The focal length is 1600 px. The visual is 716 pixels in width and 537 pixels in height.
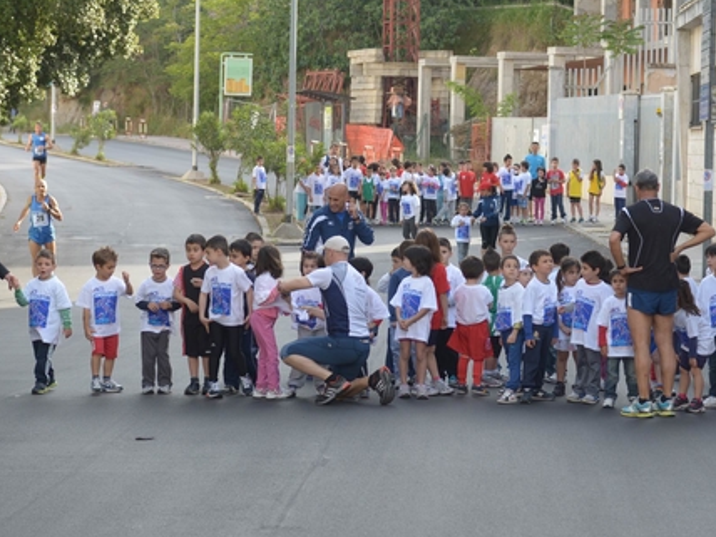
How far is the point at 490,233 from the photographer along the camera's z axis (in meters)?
31.9

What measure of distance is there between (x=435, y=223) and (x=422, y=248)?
85.1ft

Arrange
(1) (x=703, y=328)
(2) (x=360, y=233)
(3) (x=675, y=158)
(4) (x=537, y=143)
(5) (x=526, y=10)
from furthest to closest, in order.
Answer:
1. (5) (x=526, y=10)
2. (4) (x=537, y=143)
3. (3) (x=675, y=158)
4. (2) (x=360, y=233)
5. (1) (x=703, y=328)

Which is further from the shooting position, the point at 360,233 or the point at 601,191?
the point at 601,191

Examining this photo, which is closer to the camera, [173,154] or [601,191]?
[601,191]

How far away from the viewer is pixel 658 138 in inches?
1500

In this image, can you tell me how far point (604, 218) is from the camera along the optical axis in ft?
135

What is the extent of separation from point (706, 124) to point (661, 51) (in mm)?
21982

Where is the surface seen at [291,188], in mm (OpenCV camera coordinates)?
(-1576, -1923, 38404)

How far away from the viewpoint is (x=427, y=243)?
1355cm

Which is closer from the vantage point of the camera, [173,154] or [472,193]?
[472,193]

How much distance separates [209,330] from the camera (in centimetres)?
1343

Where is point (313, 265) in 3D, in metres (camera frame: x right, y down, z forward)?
(-0.38, -0.03, 13.94)

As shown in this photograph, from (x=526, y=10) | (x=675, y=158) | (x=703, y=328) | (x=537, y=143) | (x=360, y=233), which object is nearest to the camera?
(x=703, y=328)

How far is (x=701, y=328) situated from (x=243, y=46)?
63.8m

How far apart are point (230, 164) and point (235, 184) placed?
1791 cm

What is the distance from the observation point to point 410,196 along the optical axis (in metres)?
33.8

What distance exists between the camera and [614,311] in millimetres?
12798

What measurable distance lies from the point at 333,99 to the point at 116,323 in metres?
53.3

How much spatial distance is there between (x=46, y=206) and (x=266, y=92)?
5254 centimetres

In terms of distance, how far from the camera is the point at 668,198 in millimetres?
36163

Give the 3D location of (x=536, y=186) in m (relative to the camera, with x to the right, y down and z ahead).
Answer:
(4.38, -2.01, 39.09)

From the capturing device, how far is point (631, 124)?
40058 mm
